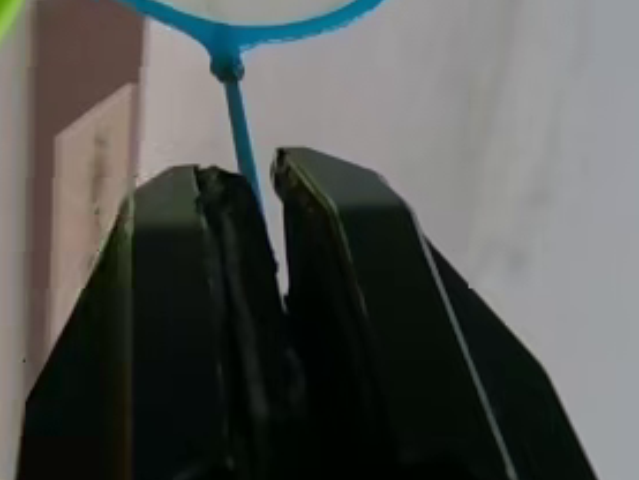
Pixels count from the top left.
Checking: how far is pixel (146, 243) from my camera right now? Tell me briefly. -> The depth is 7.2 centimetres.
Estimate the depth separation of pixel (501, 70) relative to pixel (474, 474). Tell me briefly. -> That's about 52.7 centimetres.
Need depth of pixel (28, 407) from the camera. Tell me briefly. -> Roughly 6.4 centimetres.
Is pixel (312, 185) nearer than 6 centimetres to the camera or not? -> nope
how far away is pixel (160, 296) from the camera in this shot
Tell me briefly. -> Around 6.7 centimetres.
How far is pixel (33, 467) from where the picture was taken? Tell me briefly. -> Estimated at 6.0 centimetres.
Pixel (28, 407) from pixel (160, 296), distance? Tell me briefly. -> It comes to 1.2 centimetres.
